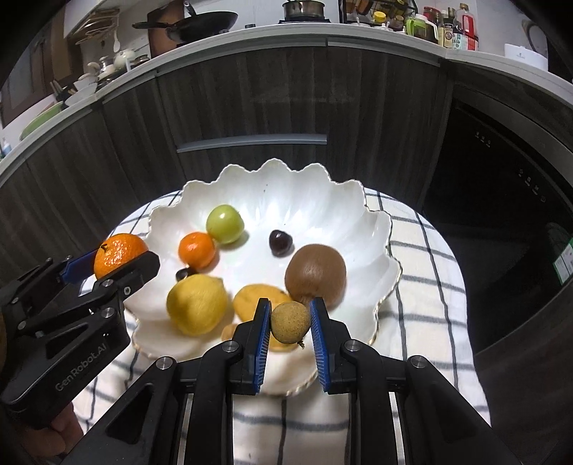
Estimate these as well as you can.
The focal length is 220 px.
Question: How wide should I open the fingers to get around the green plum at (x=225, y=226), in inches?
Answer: 1.9 in

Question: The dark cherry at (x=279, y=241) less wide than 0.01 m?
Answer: no

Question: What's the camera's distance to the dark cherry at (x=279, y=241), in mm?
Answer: 253 mm

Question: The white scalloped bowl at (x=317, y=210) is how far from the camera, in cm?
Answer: 28.7 cm

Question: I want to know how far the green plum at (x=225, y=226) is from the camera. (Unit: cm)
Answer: 25.6 cm

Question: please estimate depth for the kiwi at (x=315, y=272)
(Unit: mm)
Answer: 190 mm

